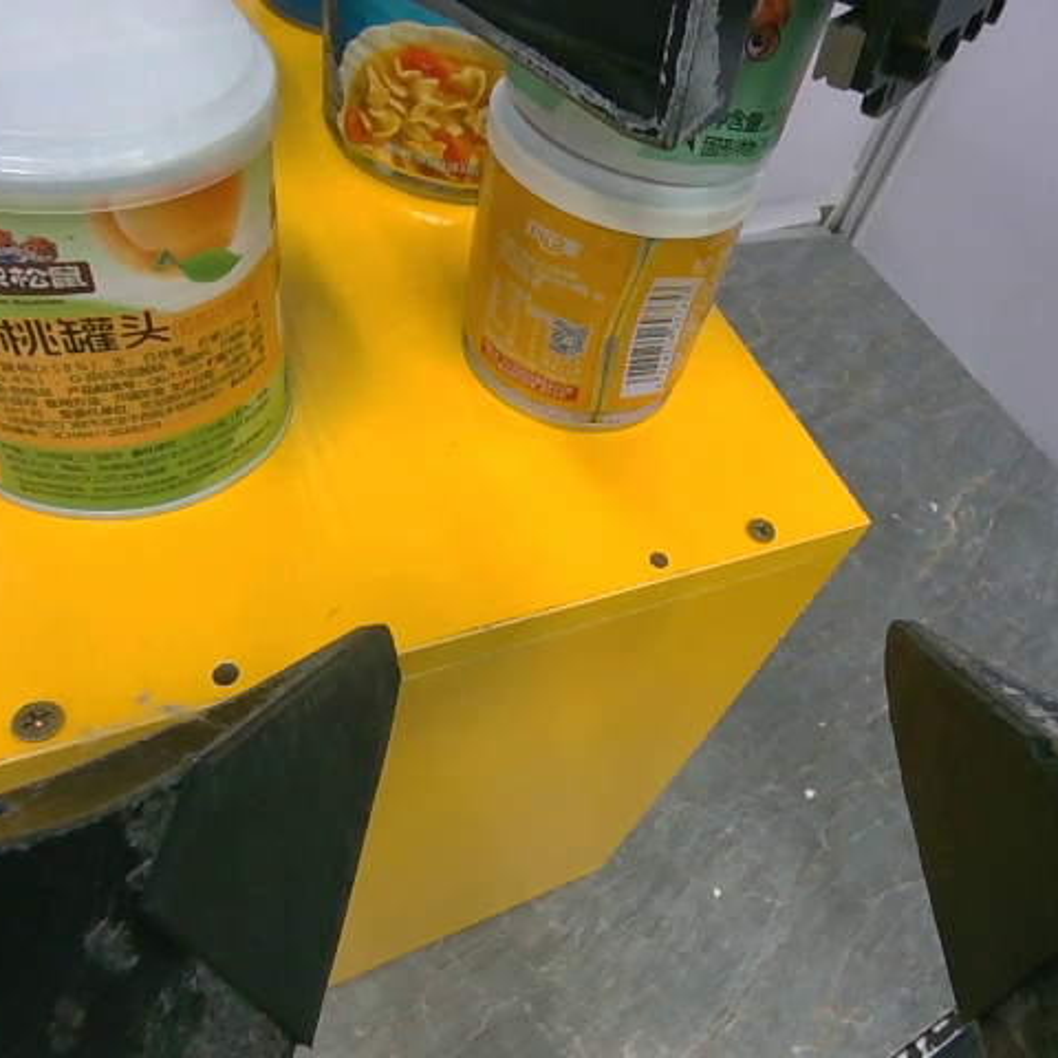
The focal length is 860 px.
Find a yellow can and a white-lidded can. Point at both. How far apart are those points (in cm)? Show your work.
Yellow can: at (589, 296), depth ≈ 20.5 cm
White-lidded can: at (111, 353), depth ≈ 15.3 cm
Gap in the image plane ≈ 8.6 cm
Depth gap = 20.5 - 15.3 = 5.2 cm
Straight-line distance = √(gap in the image plane² + depth gap²) = √(8.6² + 5.2²) = 10.0 cm
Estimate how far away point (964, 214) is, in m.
0.939
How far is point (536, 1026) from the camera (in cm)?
45.2
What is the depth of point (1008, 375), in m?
0.944
